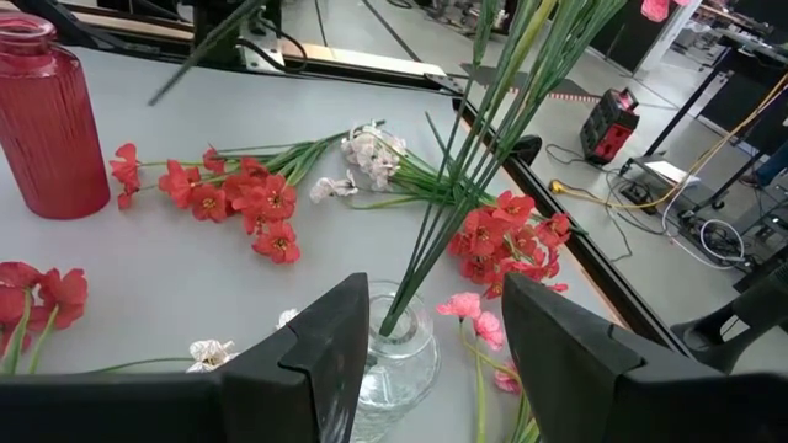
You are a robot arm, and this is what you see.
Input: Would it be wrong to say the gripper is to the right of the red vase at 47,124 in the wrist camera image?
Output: No.
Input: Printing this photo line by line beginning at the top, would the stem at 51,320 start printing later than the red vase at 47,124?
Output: Yes.
